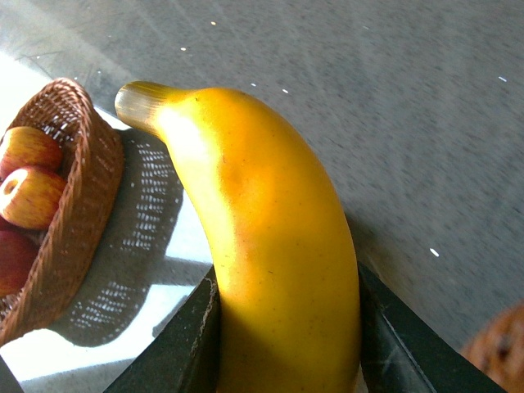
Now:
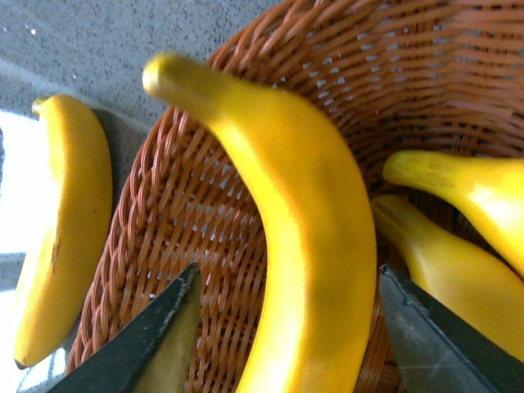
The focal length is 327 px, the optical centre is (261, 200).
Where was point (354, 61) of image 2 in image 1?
out of view
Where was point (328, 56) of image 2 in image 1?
out of view
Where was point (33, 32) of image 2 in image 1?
hidden
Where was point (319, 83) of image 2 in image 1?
out of view
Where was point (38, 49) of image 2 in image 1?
hidden
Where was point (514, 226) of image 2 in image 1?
out of view
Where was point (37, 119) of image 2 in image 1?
hidden
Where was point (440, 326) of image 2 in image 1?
on the gripper
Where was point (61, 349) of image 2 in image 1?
out of view
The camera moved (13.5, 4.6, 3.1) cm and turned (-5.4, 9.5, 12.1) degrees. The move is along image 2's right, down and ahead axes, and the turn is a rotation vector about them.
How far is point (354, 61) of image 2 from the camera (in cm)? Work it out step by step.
Same point in image 1: out of view, so can't triangulate
Depth by eye ≈ 12.3 cm
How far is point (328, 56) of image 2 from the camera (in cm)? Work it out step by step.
Same point in image 1: out of view, so can't triangulate
Depth by eye ≈ 12.2 cm
